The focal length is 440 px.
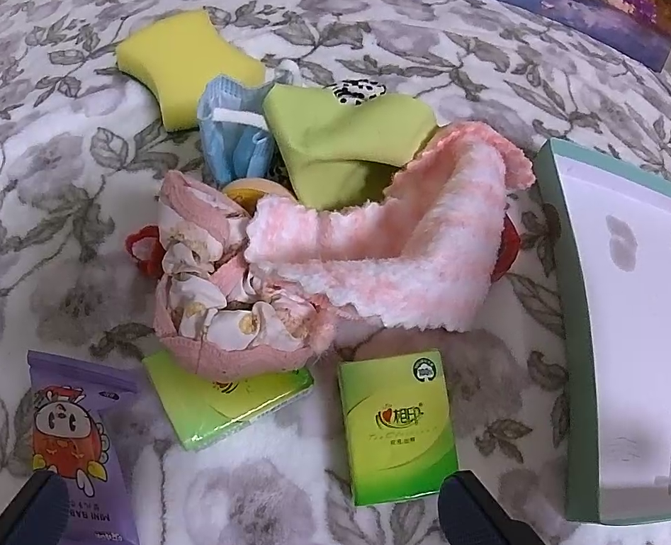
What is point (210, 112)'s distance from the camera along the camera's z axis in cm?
16.7

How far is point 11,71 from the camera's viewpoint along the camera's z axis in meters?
0.323

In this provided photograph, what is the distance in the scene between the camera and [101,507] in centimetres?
14.9

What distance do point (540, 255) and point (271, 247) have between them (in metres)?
0.174

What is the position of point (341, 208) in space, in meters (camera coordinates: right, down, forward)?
(0.003, -0.032, 0.217)

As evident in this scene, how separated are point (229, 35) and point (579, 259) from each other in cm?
32.1

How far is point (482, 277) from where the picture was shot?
189 millimetres

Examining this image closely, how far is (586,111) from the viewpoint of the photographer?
336 mm

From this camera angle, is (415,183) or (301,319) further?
(415,183)

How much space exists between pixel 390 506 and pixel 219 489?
3.19 inches

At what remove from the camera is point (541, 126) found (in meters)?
0.313

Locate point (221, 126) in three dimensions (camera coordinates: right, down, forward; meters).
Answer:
(-0.045, -0.062, 0.171)

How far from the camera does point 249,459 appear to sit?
7.28 inches

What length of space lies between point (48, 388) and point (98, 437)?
3.8 cm

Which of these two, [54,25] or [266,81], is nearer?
[266,81]

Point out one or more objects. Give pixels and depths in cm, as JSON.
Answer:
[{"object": "pink-white fuzzy cloth", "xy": [385, 239], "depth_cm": 20.1}, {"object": "green cloth", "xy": [343, 143], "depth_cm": 19.0}, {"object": "shallow teal-rimmed white tray", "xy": [573, 260], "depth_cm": 22.4}, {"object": "yellow sponge", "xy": [187, 62], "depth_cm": 26.1}, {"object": "blue face mask", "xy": [233, 129], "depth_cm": 17.4}, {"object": "purple snack packet", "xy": [81, 451], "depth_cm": 15.1}]

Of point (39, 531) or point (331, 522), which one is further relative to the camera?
point (331, 522)

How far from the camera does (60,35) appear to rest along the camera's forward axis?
1.151 ft
